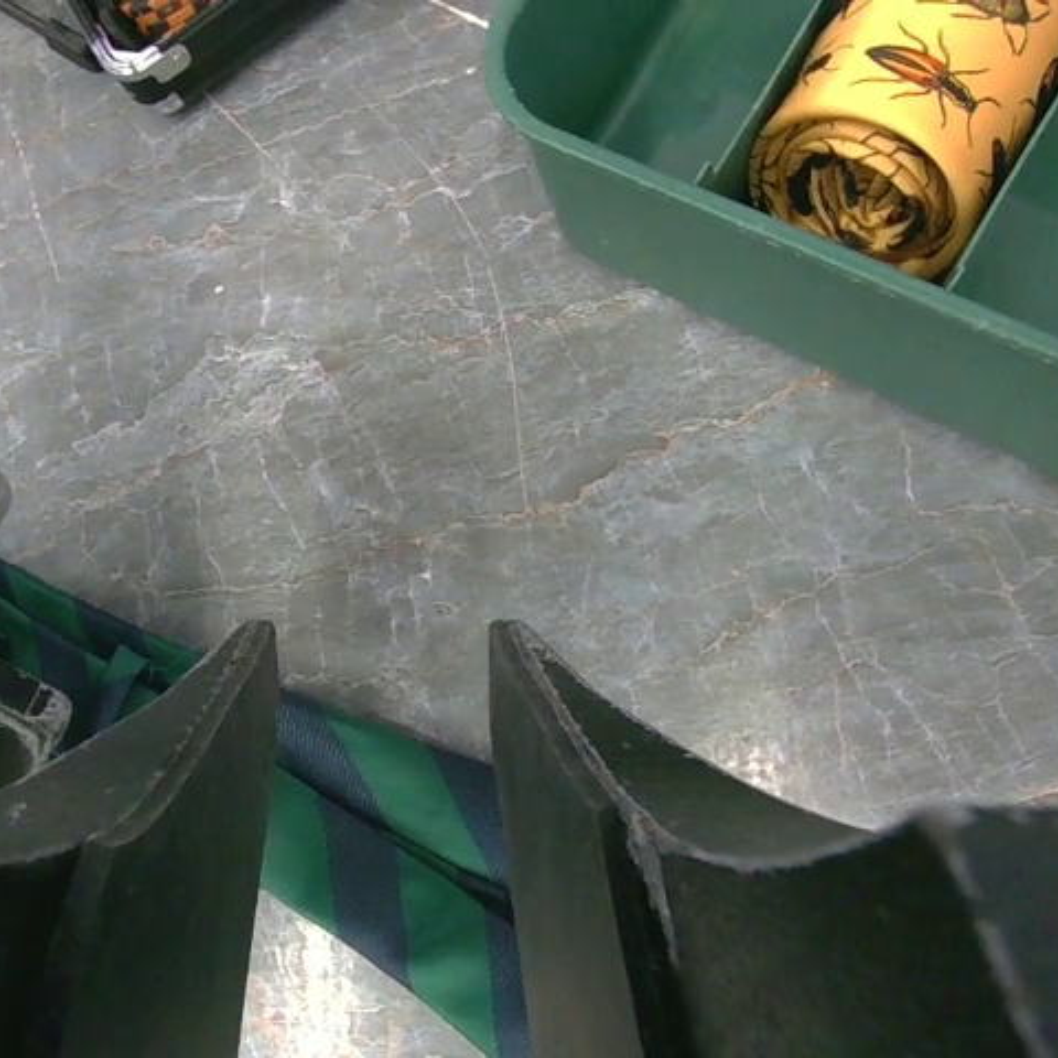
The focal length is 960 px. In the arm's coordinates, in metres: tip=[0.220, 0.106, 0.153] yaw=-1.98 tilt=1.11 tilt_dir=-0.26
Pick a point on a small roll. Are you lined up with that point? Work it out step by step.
Small roll: at (900, 126)
Going straight down, the gripper lands at: (521, 679)
Offset right in the picture ≈ 0.099 m
Offset up in the picture ≈ 0.115 m
Picture right, in the arm's axes = (cos(yaw), sin(yaw)) = (cos(-1.98), sin(-1.98)) = (-0.398, -0.917)
Picture up, in the arm's axes = (-sin(yaw), cos(yaw)) = (0.917, -0.398)
Move = offset right × picture right + offset up × picture up = 0.099 × (-0.398, -0.917) + 0.115 × (0.917, -0.398) = (0.066, -0.137) m
New position = tip + move = (0.220, 0.106) + (0.066, -0.137) = (0.286, -0.031) m
Distance to move = √(0.066² + (-0.137)²) = 0.152 m
Lined up (within 0.02 m)? 0.152 ≥ 0.02, so no
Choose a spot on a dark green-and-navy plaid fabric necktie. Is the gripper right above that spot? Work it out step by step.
Dark green-and-navy plaid fabric necktie: at (386, 854)
Going straight down, the gripper lands at: (521, 679)
Offset right in the picture ≈ -0.039 m
Offset up in the picture ≈ -0.051 m
Picture right, in the arm's axes = (cos(yaw), sin(yaw)) = (cos(-1.98), sin(-1.98)) = (-0.398, -0.917)
Picture up, in the arm's axes = (-sin(yaw), cos(yaw)) = (0.917, -0.398)
Move = offset right × picture right + offset up × picture up = -0.039 × (-0.398, -0.917) + (-0.051) × (0.917, -0.398) = (-0.031, 0.056) m
New position = tip + move = (0.220, 0.106) + (-0.031, 0.056) = (0.189, 0.162) m
Distance to move = √((-0.031)² + 0.056²) = 0.064 m
Lined up (within 0.02 m)? 0.064 ≥ 0.02, so no
